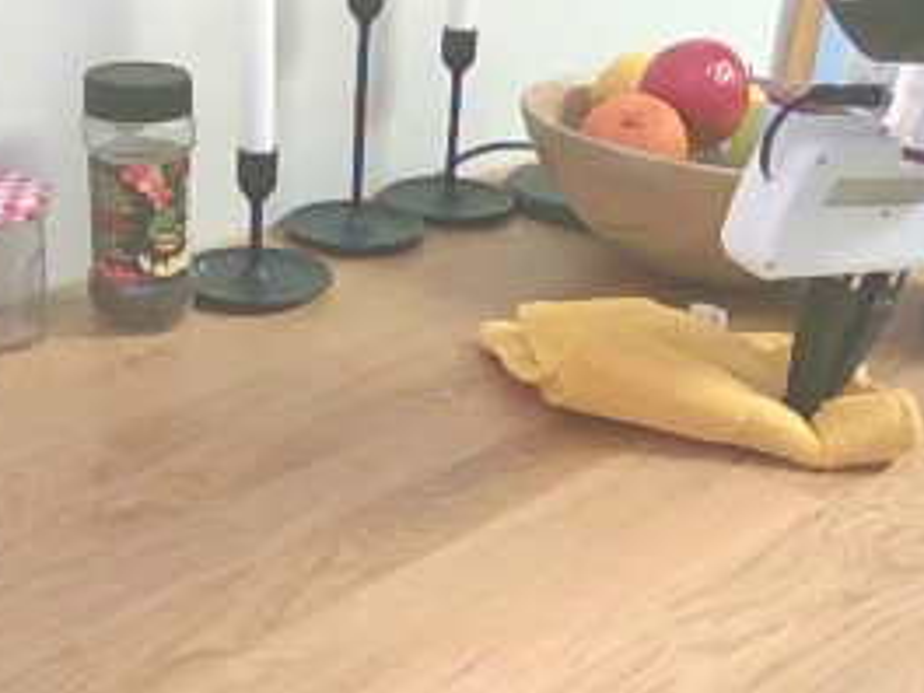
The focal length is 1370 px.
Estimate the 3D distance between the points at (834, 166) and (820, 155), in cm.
1.3
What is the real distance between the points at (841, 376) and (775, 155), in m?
0.163
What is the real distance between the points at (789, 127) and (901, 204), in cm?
9.2
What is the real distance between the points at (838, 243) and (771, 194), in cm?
5.4
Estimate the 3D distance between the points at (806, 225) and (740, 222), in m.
0.031
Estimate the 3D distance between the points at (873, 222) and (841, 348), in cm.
8.1
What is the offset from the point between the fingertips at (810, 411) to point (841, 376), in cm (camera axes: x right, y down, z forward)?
1.1, -2.0, -1.9
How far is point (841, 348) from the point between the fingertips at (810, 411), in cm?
4.9
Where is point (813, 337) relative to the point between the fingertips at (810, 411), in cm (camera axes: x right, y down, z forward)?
-0.8, -4.1, -2.9
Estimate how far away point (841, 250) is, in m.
0.693
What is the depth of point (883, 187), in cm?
69.0
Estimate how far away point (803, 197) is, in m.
0.659
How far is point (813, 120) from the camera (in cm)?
65.9
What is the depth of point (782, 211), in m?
0.659
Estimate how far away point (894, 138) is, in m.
0.674
